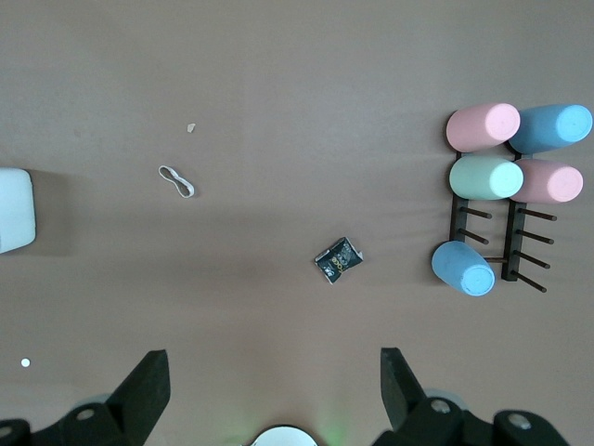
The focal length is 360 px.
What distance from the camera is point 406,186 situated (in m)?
0.647

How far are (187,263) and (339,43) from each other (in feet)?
1.570

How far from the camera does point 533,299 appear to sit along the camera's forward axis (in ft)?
2.242

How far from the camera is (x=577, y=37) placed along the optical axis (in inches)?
23.33

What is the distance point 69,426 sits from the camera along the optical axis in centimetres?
9.9

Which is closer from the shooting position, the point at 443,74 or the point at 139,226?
the point at 443,74

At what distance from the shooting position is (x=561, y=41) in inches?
23.39

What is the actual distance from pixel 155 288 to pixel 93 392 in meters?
0.271

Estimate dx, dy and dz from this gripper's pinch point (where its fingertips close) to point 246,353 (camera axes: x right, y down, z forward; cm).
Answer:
(-9.4, 19.7, 54.8)

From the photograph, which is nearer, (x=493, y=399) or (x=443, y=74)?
(x=443, y=74)

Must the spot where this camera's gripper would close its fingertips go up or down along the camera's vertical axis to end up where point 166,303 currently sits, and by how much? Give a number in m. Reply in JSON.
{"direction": "down", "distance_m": 0.094}

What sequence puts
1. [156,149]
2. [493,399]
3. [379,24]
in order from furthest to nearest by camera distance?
[493,399] → [156,149] → [379,24]

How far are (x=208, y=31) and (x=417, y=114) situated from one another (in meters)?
0.385

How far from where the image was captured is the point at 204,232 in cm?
67.0

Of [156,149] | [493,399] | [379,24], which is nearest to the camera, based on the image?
[379,24]

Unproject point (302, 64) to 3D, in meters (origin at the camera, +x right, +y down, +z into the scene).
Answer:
(0.005, -0.273, 0.611)

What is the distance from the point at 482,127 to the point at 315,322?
44.5 centimetres

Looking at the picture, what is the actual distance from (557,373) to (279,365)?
555 millimetres

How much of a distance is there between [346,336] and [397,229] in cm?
23.3

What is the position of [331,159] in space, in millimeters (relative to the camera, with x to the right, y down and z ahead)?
(58, -116, 640)

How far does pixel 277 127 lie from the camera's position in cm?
63.2

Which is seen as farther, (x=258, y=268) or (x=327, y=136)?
(x=258, y=268)

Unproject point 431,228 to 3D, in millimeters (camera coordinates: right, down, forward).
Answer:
(243, 7, 660)

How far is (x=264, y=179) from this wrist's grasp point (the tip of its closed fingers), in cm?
50.8

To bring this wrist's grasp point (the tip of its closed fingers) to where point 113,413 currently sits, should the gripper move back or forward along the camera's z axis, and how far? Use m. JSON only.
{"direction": "back", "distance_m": 0.053}

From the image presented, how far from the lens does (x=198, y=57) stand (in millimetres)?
612

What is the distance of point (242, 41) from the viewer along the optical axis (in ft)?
1.988
